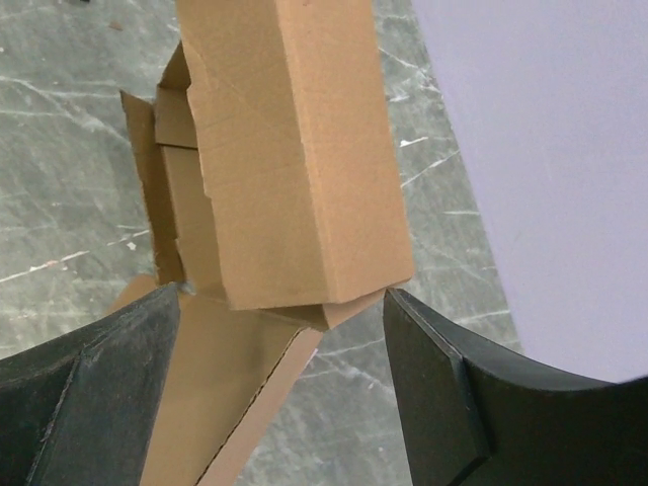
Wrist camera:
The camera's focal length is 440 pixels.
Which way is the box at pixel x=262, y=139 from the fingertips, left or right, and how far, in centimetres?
left: 1.1 centimetres
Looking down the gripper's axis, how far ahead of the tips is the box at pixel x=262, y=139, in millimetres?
84 millimetres
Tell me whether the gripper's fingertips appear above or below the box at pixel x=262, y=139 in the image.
below
